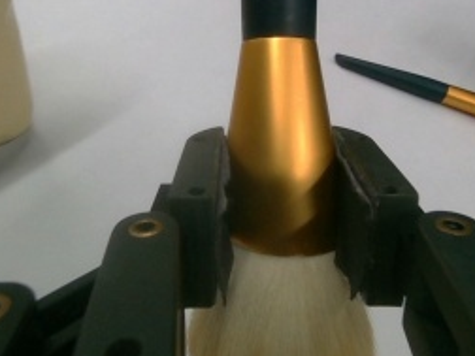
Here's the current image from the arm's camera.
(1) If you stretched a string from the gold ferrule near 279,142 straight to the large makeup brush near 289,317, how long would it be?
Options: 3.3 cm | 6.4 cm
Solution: 3.3 cm
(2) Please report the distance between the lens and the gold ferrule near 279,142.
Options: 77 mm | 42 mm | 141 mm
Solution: 77 mm
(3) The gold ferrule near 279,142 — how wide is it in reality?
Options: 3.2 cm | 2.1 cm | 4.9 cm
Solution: 2.1 cm
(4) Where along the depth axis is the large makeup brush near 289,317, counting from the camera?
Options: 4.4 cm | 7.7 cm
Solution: 7.7 cm
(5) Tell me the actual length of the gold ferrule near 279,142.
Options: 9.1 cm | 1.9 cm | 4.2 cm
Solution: 4.2 cm
